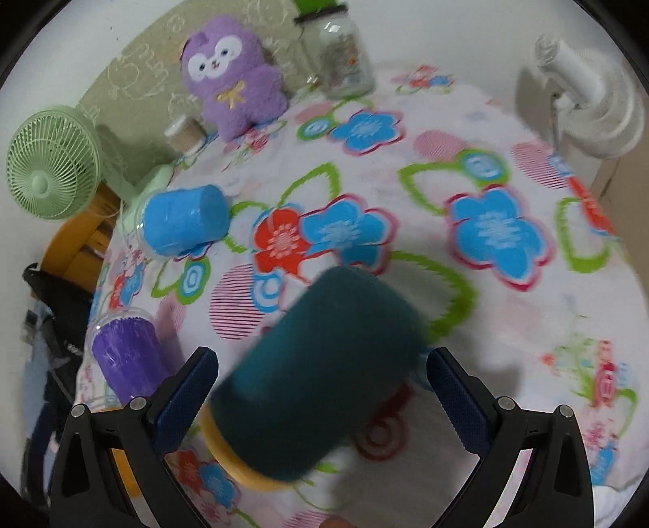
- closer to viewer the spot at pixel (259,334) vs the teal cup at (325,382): the teal cup at (325,382)
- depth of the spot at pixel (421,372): 0.121 m
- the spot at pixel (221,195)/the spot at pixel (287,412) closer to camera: the spot at pixel (287,412)
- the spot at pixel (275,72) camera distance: 0.274 m
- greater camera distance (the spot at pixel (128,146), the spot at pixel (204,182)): the spot at pixel (128,146)
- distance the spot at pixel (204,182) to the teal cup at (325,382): 0.322 m
